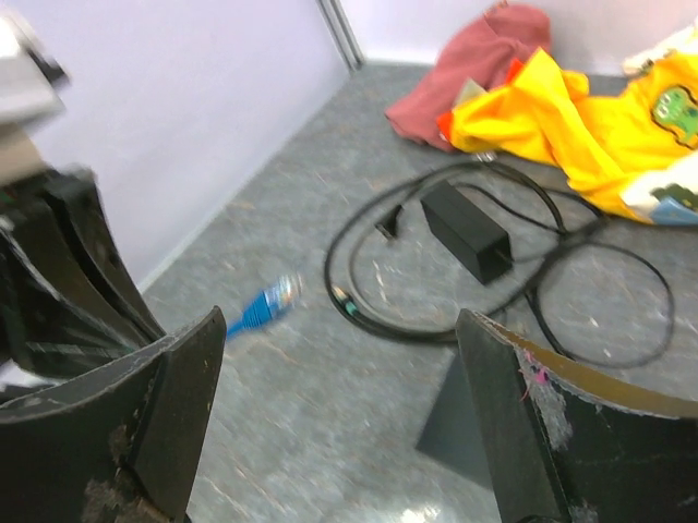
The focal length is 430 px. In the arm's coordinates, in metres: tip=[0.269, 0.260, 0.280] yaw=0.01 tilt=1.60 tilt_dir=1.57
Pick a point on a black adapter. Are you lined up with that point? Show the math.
Black adapter: at (466, 231)
Going straight down, the gripper lands at: (483, 496)
Gap right in the image: about 0.042 m (measured parallel to the ground, though from here the point appears left of the landing spot)
Gap up in the image: about 0.212 m
Image right, in the arm's axes = (cos(yaw), sin(yaw)) = (cos(0.01), sin(0.01)) = (1.000, 0.010)
Image up, in the arm's axes = (-sin(yaw), cos(yaw)) = (-0.010, 1.000)
Move = gap right * image right + gap up * image up = 0.042 * (1.000, 0.010) + 0.212 * (-0.010, 1.000) = (0.040, 0.212) m
New position = tip + move = (0.269, 0.260) + (0.040, 0.212) = (0.309, 0.472) m
Distance to move = sqrt(0.040^2 + 0.212^2) = 0.216 m
Lined up (within 0.02 m)? 0.216 >= 0.02, so no
